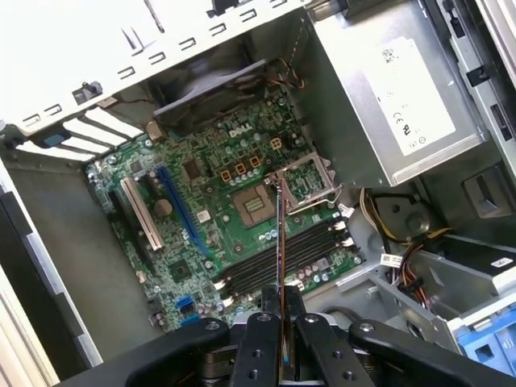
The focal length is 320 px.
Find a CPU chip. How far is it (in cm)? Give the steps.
Position in the image: (253, 203)
Edge pixels: (246, 189), (261, 221)
Apparent size = √((261 - 246)² + (221 - 189)²) = 35 px
Actual size ≈ 4.0 cm
Distance from the camera = focal length × actual size / apparent size = 320 × 4.0 / 35 = 36.6 cm
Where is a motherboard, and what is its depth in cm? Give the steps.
Position in the image: (189, 201)
Edge pixels: (125, 253), (330, 171)
Apparent size = √((330 - 125)² + (253 - 171)²) = 221 px
Actual size ≈ 24.9 cm
Distance from the camera = focal length × actual size / apparent size = 320 × 24.9 / 221 = 36.1 cm
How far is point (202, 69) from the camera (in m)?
0.22
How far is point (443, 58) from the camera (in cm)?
22.6
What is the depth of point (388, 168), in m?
0.23
